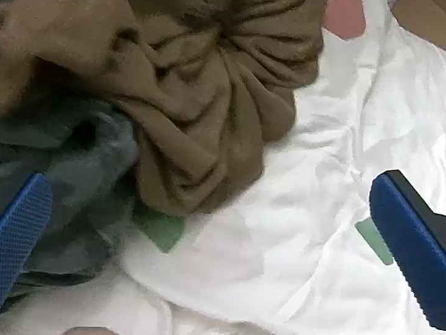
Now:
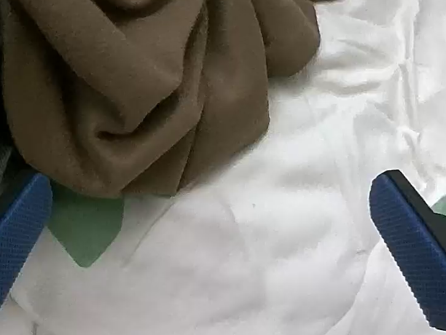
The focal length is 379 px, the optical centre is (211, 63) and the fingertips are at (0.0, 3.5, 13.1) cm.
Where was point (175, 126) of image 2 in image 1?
[215, 178]
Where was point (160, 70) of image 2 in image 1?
[209, 154]
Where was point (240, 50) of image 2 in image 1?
[247, 130]
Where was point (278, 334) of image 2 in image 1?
[271, 289]
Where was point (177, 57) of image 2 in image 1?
[216, 145]
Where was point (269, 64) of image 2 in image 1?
[263, 135]
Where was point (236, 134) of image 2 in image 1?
[245, 177]
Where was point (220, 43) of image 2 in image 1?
[235, 127]
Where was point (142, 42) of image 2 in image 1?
[199, 140]
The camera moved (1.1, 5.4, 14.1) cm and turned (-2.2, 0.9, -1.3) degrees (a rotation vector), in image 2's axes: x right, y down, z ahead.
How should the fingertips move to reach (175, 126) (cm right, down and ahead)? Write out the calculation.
Same point in image 1: (215, 178)
Lens distortion: too large to triangulate
Estimated depth ≈ 15.4 cm
Right of the camera = (x − centre x) × depth / focal length = (175 − 211) × 15.4 / 379 = -1.5 cm
Down from the camera = (y − centre y) × depth / focal length = (126 − 63) × 15.4 / 379 = 2.6 cm
Offset = (right, down, depth) − fingertips = (-1.5, 2.6, 15.4) − (0.0, 3.5, 13.1) = (-1.5, -0.9, 2.3) cm
Would closing now pinch that exact spot? no
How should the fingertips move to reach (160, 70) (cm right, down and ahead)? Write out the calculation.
Same point in image 1: (209, 154)
Lens distortion: small
With the camera's turn undone = (209, 154) rotated by (2.2, -0.9, 1.3) degrees = (201, 139)
Parallax in y = 139 − 70 = 69 px
Pixels from centre = 139 − 63 = 76 px
Depth = (focal length × move down − pixels from centre × move ahead) / parallax = (379 × 5.4 − 76 × 14.1) / 69 = (2046.6 − 1071.6) / 69 = 975 / 69 = 14.1 cm
Right of the camera = (x − centre x) × depth / focal length = (160 − 211) × 14.1 / 379 = -1.9 cm
Down from the camera = (y − centre y) × depth / focal length = (70 − 63) × 14.1 / 379 = 0.3 cm
Offset = (right, down, depth) − fingertips = (-1.9, 0.3, 14.1) − (0.0, 3.5, 13.1) = (-1.9, -3.2, 1.0) cm
Would closing now pinch that exact spot? no
